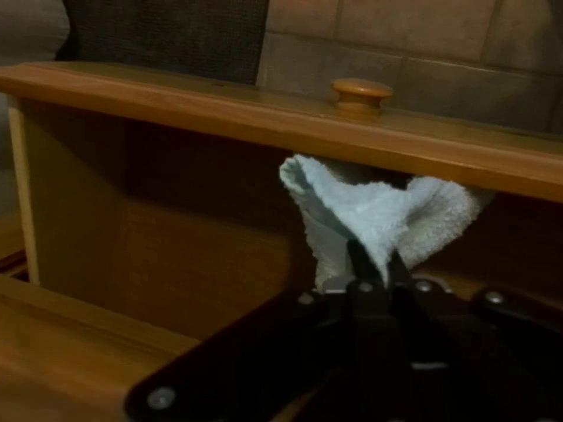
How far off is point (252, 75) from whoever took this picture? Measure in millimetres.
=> 1022 millimetres
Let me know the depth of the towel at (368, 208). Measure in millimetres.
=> 164 millimetres
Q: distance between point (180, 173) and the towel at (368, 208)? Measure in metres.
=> 0.309 metres
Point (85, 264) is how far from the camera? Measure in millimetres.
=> 435 millimetres
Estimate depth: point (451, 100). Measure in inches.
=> 34.8 inches
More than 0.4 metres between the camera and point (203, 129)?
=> no
